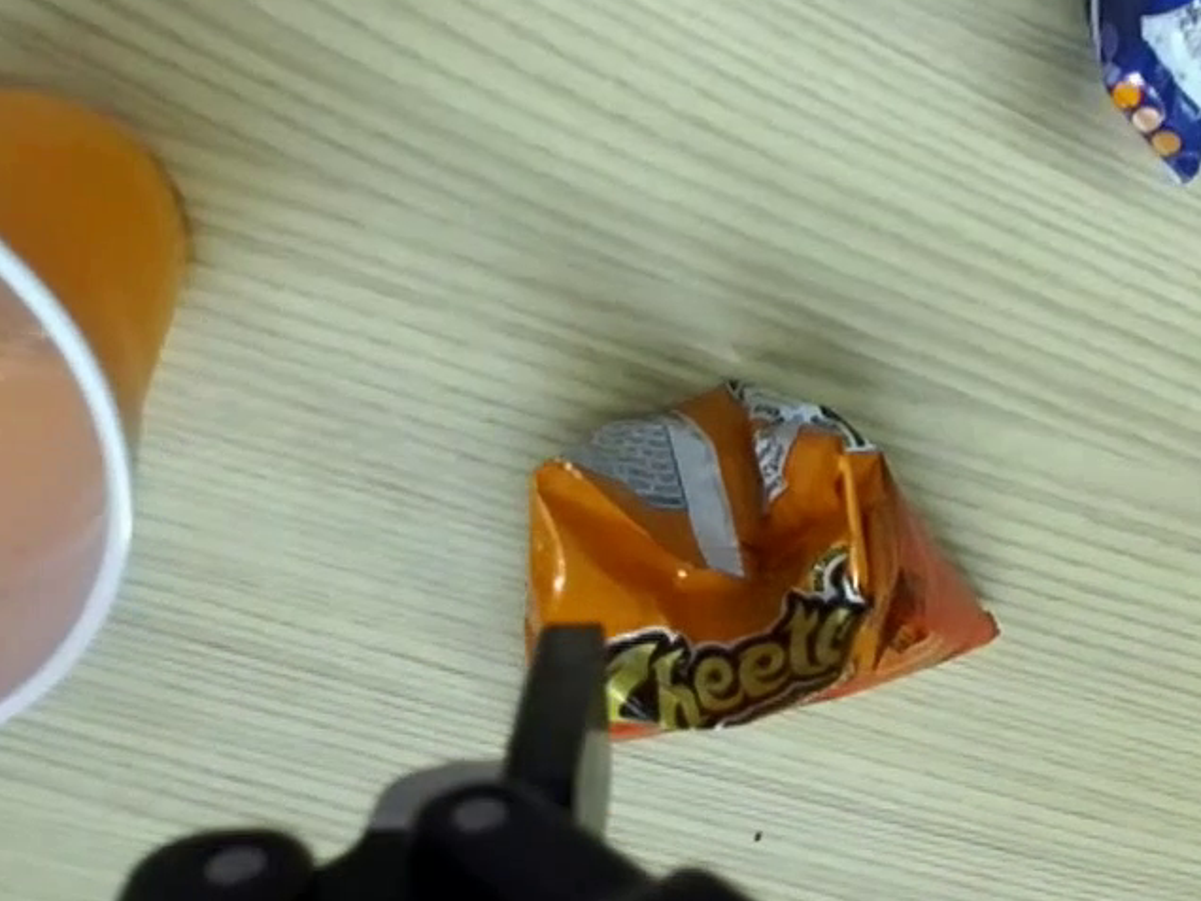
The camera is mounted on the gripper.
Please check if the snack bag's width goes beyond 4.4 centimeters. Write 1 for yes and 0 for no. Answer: 1
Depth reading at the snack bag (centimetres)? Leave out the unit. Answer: 25.9
